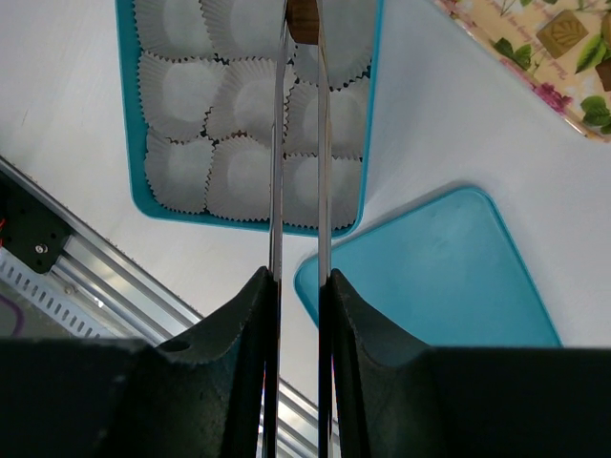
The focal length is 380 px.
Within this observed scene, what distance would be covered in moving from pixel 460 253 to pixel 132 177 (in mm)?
275

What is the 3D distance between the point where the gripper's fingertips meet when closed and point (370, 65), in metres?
0.178

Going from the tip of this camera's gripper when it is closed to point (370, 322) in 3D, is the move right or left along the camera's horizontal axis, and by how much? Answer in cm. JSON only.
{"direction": "right", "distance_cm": 1.8}

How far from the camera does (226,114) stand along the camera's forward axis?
0.984 ft

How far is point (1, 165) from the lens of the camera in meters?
0.378

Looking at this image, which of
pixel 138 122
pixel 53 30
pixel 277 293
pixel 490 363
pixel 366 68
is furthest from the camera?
pixel 53 30

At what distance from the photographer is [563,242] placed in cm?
29.8

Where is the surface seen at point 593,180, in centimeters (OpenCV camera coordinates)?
(21.7, -3.6, 28.1)

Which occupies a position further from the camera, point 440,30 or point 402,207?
point 402,207

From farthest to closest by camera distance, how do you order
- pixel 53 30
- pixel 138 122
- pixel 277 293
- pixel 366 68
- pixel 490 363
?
pixel 53 30 → pixel 138 122 → pixel 366 68 → pixel 277 293 → pixel 490 363

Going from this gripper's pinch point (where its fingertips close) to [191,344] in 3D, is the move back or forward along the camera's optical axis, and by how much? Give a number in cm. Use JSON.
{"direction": "back", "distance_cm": 7.7}

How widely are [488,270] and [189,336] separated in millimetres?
295

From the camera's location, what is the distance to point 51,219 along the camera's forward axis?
0.377 metres

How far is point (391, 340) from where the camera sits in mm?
77

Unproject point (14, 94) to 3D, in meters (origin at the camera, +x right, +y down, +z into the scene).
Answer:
(-0.280, -0.128, 0.354)

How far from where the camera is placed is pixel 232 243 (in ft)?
1.166

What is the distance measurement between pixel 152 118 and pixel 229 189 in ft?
0.282

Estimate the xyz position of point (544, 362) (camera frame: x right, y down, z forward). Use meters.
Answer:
(0.022, 0.012, 0.034)

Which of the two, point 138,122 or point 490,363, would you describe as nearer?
point 490,363

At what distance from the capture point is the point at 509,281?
31.3 cm

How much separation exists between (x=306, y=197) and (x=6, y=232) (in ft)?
1.086

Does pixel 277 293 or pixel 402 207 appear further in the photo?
pixel 402 207

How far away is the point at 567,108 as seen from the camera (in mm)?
268

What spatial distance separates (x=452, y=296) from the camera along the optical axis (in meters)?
0.328

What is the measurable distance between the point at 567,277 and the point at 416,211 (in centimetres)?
13.5

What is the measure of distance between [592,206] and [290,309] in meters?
0.267

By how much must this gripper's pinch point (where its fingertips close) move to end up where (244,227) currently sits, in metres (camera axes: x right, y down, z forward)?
(-0.046, -0.019, 0.144)
